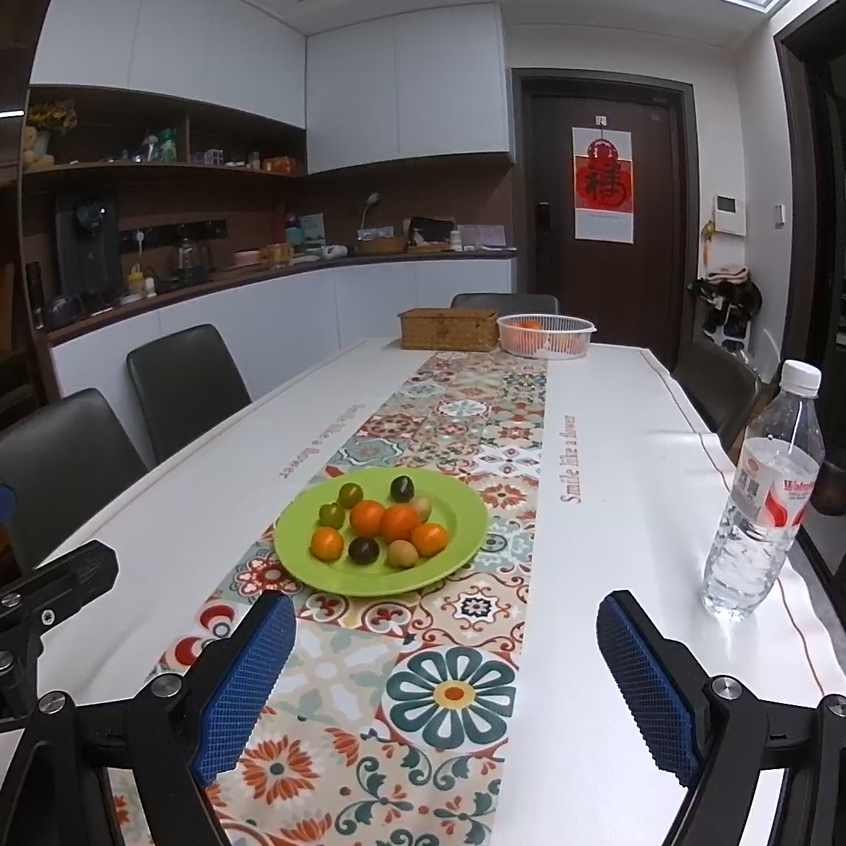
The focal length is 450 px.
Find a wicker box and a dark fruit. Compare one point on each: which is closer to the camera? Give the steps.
Wicker box: pixel (461, 330), depth ≈ 113.1 cm
Dark fruit: pixel (365, 550), depth ≈ 40.5 cm
Comparison: 40.5 < 113.1
Closer: dark fruit
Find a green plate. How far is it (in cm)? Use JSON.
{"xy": [458, 507], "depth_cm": 47.8}
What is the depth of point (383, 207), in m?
2.10
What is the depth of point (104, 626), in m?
0.32
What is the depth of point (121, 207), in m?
1.12
